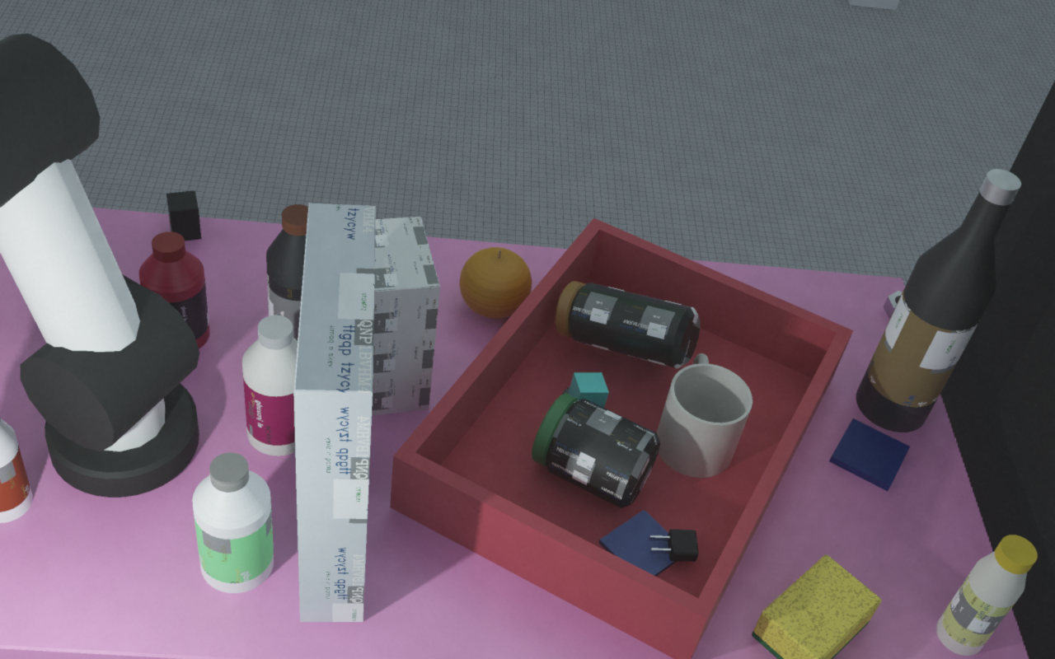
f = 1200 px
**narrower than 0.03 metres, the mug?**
No

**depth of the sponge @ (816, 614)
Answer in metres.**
Approx. 1.030 metres

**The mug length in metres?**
Approx. 0.109 metres

